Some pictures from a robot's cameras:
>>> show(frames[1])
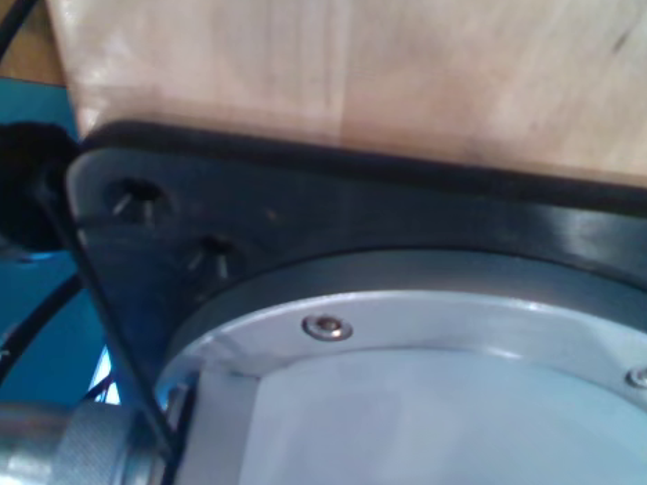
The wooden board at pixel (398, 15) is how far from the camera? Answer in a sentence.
I'd say 106 millimeters.
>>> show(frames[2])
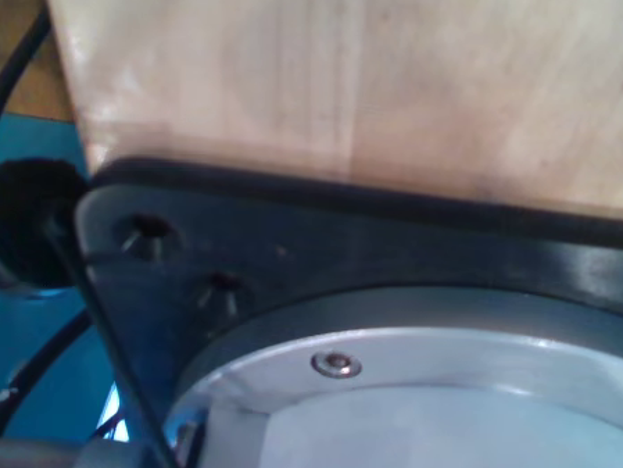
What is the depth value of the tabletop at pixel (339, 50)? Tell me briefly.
Maybe 109 millimeters.
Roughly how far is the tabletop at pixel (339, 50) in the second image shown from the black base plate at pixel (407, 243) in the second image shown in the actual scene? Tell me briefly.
About 32 millimeters, straight-line.
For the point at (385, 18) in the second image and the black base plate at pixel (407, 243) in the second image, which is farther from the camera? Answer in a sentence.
My answer is the black base plate at pixel (407, 243) in the second image.
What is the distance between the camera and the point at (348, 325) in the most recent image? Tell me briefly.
Depth: 133 millimeters.
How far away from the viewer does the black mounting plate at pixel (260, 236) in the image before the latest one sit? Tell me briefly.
Roughly 137 millimeters from the viewpoint.
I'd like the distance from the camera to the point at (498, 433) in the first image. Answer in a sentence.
It's roughly 130 millimeters from the lens.
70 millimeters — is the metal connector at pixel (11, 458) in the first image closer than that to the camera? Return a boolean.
false
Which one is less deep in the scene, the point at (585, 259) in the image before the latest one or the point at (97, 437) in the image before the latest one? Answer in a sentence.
That would be the point at (585, 259) in the image before the latest one.
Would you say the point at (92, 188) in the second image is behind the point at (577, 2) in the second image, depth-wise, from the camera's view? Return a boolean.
true
